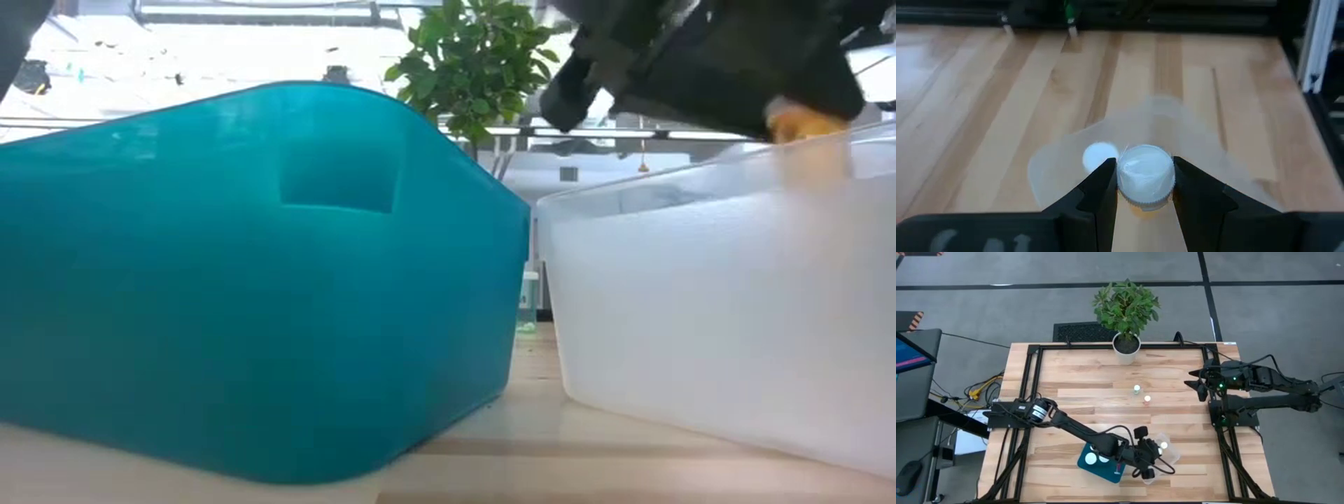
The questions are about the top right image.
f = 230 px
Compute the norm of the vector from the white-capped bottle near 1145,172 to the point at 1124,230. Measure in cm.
11.8 cm.
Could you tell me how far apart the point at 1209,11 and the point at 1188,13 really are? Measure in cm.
3.4 cm.
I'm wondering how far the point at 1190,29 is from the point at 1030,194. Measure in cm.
31.5 cm.
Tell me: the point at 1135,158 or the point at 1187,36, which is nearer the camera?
The point at 1135,158.
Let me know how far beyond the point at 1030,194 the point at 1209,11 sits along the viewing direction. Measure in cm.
14.3 cm.
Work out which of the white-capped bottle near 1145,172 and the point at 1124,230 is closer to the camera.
The white-capped bottle near 1145,172.
